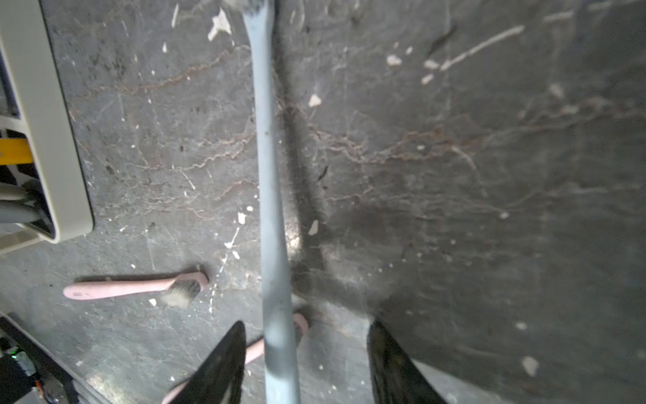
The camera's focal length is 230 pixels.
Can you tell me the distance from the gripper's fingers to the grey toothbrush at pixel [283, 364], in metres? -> 0.03
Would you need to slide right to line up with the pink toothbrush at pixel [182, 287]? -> Nope
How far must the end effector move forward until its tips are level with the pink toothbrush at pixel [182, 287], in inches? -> 1
